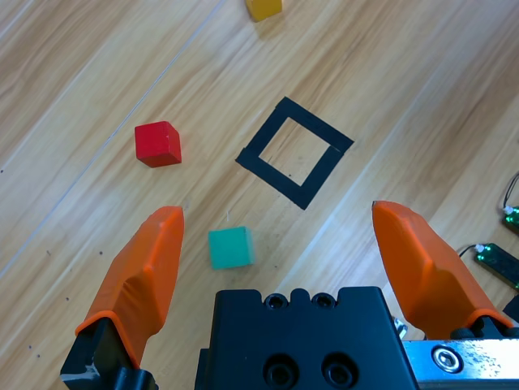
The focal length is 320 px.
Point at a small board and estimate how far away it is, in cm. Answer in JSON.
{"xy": [496, 262], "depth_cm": 32.5}
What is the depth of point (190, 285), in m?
0.370
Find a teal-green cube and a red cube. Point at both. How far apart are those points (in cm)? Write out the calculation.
Teal-green cube: pixel (231, 248), depth ≈ 33.1 cm
Red cube: pixel (158, 144), depth ≈ 36.1 cm
Gap in the image plane ≈ 14.1 cm
Depth gap = 36.1 − 33.1 = 3.0 cm
Distance = √(gap in the image plane² + depth gap²) = √(14.1² + 3.0²) = 14.4 cm
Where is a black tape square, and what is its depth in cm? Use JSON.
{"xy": [318, 123], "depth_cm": 38.7}
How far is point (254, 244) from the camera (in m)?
0.369
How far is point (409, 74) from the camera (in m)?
0.385
